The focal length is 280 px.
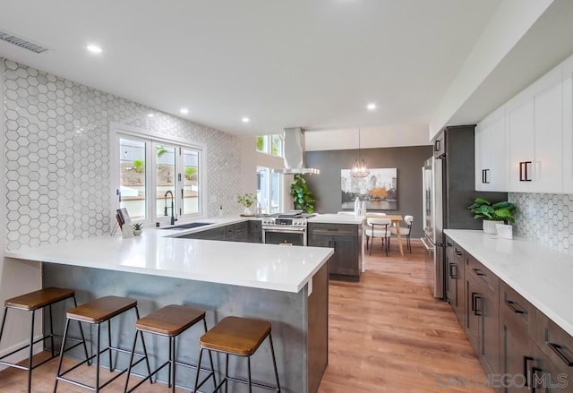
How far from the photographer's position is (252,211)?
5844mm

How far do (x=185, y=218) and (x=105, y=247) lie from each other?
1.79m

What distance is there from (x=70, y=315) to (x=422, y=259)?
214 inches

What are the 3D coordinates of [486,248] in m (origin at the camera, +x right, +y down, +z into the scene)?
(1.52, 0.40, 2.15)

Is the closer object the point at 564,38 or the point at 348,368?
the point at 564,38

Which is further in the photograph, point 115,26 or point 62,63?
point 62,63

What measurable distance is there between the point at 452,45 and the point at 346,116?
1972 mm

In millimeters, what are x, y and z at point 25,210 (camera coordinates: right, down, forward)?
(-2069, 114, 2238)

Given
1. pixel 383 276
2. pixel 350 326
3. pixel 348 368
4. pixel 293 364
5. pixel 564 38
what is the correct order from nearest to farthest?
pixel 564 38
pixel 293 364
pixel 348 368
pixel 350 326
pixel 383 276

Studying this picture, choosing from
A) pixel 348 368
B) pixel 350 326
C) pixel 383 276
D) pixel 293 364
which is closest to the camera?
pixel 293 364

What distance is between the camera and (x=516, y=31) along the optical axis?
4.38ft

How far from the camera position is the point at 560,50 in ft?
4.58

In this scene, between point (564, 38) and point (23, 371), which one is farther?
point (23, 371)

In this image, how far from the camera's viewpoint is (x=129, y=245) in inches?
94.3

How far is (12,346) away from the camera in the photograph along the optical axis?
2203 millimetres

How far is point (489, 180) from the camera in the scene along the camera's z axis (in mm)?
2572

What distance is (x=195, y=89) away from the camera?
9.45 feet

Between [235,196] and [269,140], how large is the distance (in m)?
2.42

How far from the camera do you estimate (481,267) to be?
198cm

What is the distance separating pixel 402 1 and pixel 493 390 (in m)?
2.43

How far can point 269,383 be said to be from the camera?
1.71 metres

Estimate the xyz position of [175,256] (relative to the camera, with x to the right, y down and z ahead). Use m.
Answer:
(-0.77, 0.42, 1.96)

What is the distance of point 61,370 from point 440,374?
2.80 metres
